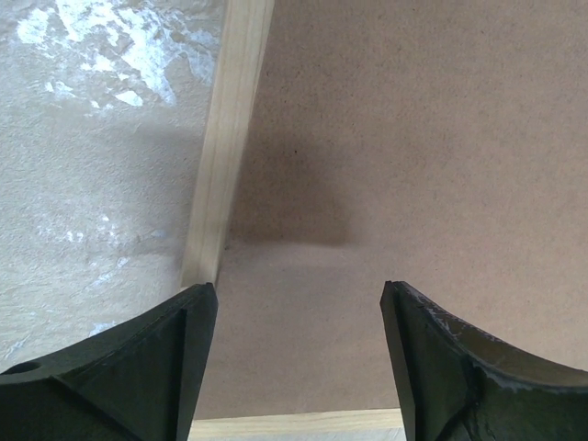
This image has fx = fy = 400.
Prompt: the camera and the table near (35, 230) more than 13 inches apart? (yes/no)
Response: no

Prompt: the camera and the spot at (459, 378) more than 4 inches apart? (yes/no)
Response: no

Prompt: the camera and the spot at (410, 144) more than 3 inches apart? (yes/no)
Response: yes

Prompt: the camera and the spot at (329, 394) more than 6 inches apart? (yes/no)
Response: yes

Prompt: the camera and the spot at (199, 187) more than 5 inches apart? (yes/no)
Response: yes

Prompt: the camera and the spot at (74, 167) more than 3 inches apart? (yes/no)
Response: yes

